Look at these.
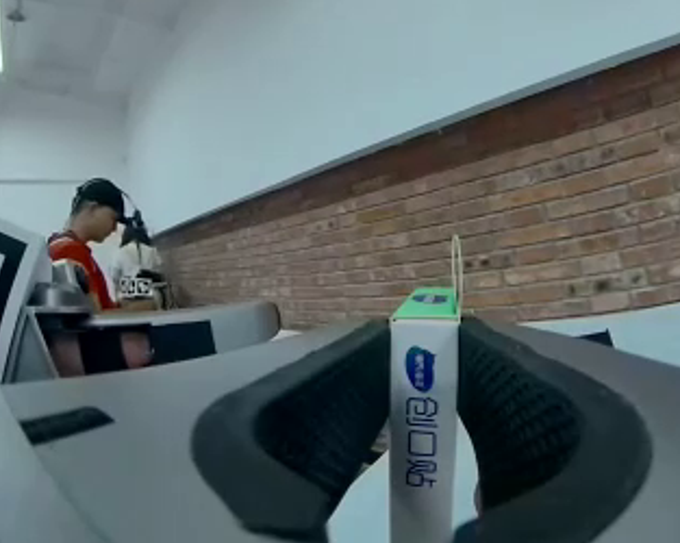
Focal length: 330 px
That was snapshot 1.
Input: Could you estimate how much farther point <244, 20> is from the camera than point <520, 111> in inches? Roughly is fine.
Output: 26
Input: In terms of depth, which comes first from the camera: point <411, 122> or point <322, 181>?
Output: point <411, 122>
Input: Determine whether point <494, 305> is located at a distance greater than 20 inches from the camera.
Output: Yes
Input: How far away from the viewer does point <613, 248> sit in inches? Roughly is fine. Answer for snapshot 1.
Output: 27
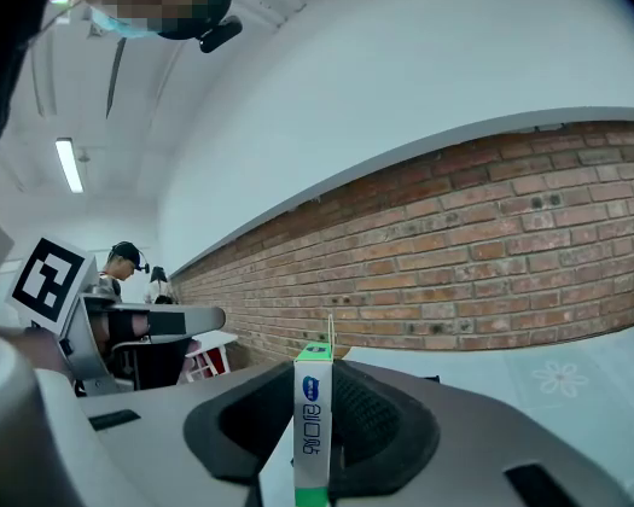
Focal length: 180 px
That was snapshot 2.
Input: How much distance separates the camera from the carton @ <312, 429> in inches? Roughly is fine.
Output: 3
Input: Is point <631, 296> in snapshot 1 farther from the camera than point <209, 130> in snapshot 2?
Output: No
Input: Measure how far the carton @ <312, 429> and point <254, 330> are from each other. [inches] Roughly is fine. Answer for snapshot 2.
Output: 49
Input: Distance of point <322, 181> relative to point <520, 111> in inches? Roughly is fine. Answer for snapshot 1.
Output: 35
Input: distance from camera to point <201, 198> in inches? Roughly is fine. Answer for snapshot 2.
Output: 52
